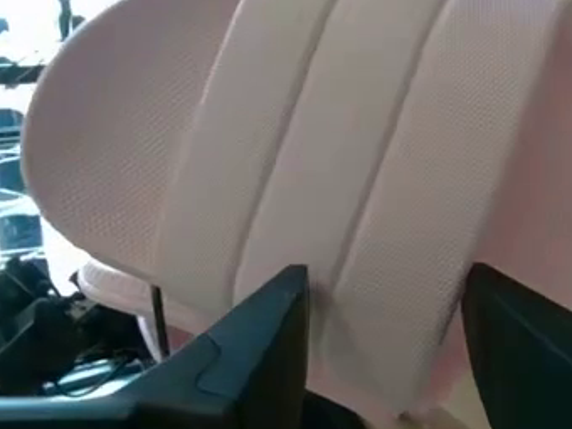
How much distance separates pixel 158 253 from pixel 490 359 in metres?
0.076

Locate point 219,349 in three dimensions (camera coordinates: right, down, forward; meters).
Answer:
(-0.008, 0.017, 0.071)

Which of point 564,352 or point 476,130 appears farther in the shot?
point 476,130

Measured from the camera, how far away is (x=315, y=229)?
0.111 meters

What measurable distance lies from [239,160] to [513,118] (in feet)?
0.185

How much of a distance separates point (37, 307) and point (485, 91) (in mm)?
492

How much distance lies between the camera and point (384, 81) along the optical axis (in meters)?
0.106

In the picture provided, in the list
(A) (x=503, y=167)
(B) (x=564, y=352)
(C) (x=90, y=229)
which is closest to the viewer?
(B) (x=564, y=352)

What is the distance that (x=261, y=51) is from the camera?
0.116m

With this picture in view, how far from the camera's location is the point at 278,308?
3.28 inches

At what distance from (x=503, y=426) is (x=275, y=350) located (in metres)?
0.040

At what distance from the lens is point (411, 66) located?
0.104m

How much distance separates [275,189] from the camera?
11.5 centimetres

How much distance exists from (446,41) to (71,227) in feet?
0.333

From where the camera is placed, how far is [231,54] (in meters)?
0.119

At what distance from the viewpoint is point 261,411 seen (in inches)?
2.72

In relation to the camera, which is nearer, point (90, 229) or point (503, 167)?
point (503, 167)

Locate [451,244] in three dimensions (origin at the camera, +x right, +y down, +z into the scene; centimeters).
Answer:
(3.1, 0.6, 10.0)

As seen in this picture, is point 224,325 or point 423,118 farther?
point 423,118

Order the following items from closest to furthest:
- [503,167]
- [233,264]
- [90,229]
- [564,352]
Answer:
[564,352] < [503,167] < [233,264] < [90,229]

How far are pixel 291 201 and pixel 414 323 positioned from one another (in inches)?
1.37

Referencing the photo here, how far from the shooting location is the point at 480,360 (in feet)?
0.304

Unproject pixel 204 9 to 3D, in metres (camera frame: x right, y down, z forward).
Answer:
(-0.020, -0.050, 0.134)
